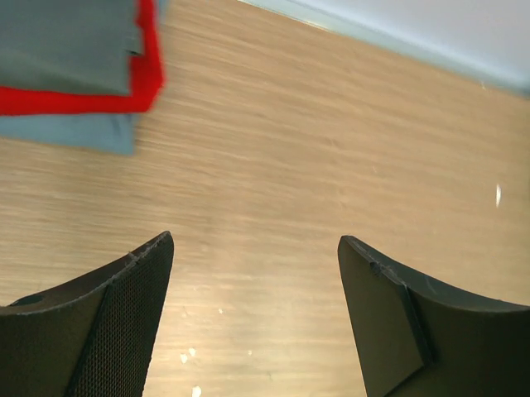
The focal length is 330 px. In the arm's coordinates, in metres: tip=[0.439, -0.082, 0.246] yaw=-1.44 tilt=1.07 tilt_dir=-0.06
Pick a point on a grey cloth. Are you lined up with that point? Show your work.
Grey cloth: at (61, 45)
Where the gripper would land, going straight down: (192, 248)
Error right in the picture ≈ -0.118 m
Error up in the picture ≈ 0.151 m
Picture right, in the arm's axes = (cos(yaw), sin(yaw)) = (cos(-1.44), sin(-1.44)) = (0.130, -0.991)
Picture up, in the arm's axes = (-sin(yaw), cos(yaw)) = (0.991, 0.130)
Move = error right · picture right + error up · picture up = -0.118 · (0.130, -0.991) + 0.151 · (0.991, 0.130) = (0.134, 0.137) m
New position = tip + move = (0.439, -0.082) + (0.134, 0.137) = (0.573, 0.055) m
Distance to move = √(0.134² + 0.137²) = 0.192 m
Lined up (within 0.02 m)? 0.192 ≥ 0.02, so no
